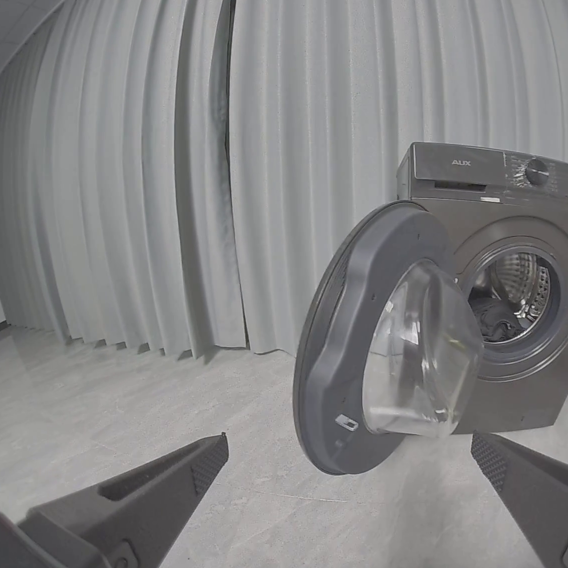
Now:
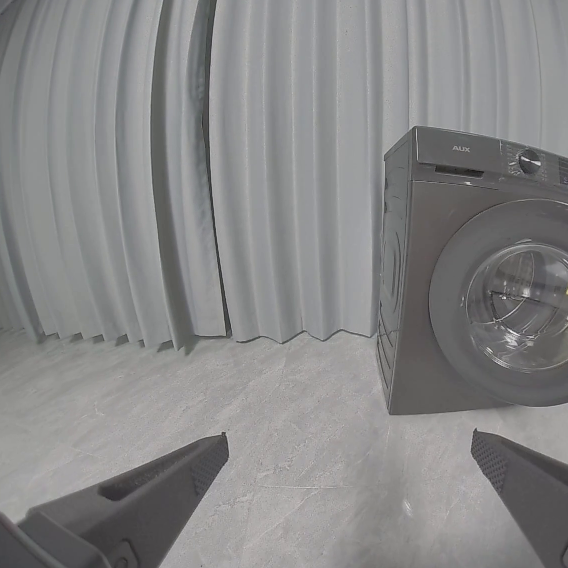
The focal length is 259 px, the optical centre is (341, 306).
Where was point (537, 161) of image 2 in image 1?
[545, 171]
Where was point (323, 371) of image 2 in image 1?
hidden
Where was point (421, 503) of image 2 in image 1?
[413, 525]
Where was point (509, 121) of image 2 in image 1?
[530, 129]
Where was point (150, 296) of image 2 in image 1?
[174, 305]
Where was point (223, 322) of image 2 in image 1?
[243, 334]
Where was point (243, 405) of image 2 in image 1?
[252, 413]
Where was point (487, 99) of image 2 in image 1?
[502, 109]
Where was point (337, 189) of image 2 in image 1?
[352, 205]
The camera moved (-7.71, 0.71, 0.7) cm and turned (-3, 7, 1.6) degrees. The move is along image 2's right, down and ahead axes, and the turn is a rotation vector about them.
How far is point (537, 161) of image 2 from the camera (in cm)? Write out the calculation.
In image 1: (545, 171)
Lens distortion: too large to triangulate
Estimated depth ~ 48.0 cm
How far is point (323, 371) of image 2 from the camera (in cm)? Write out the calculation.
In image 1: hidden, so can't triangulate
Estimated depth ~ 105.4 cm
